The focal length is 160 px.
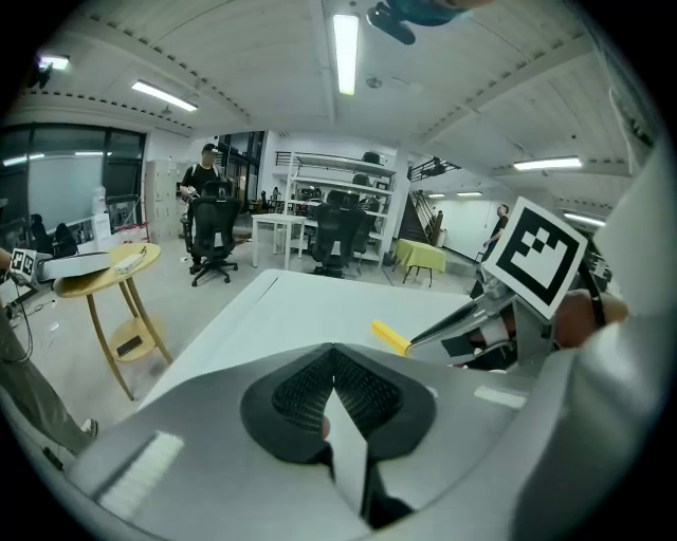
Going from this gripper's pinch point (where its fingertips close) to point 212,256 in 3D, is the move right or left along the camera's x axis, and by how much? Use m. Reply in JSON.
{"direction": "left", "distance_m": 1.319}

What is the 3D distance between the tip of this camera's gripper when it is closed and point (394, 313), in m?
0.254

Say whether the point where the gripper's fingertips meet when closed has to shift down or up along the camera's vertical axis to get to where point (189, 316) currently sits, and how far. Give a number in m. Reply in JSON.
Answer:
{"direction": "down", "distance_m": 0.391}

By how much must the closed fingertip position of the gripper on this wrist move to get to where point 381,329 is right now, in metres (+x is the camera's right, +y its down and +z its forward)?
(0.057, 0.030, 0.094)

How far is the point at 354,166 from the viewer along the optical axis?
265.2 centimetres

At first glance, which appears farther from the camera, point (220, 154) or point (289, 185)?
point (220, 154)

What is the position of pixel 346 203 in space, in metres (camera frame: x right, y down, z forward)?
(0.130, -0.631, 1.487)

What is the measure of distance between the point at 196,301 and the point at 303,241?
2.080 m

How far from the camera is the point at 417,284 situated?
2.582 m

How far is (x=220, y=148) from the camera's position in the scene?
4.158m

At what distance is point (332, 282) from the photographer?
0.411 metres

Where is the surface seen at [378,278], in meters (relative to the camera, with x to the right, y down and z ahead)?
(0.749, 0.173, 2.594)

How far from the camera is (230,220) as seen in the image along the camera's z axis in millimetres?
1524

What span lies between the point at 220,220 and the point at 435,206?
24.792ft

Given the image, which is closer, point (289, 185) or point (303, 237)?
point (289, 185)

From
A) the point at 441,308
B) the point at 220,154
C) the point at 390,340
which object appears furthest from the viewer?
the point at 220,154

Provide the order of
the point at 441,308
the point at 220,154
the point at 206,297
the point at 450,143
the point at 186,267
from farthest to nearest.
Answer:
the point at 220,154 > the point at 450,143 > the point at 186,267 > the point at 206,297 > the point at 441,308

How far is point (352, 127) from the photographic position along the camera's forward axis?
266.6cm

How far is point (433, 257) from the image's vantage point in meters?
2.315

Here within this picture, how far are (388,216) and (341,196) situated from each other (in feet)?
6.360

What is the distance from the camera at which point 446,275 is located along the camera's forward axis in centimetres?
332.9

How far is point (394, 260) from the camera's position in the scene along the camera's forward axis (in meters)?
3.164

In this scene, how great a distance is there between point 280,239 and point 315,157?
1.729 meters

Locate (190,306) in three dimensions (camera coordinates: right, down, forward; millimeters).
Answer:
(-1391, 383, 1239)

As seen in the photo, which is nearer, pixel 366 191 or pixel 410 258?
pixel 410 258

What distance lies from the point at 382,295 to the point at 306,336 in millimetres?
229

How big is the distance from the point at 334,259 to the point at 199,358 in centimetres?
166.8
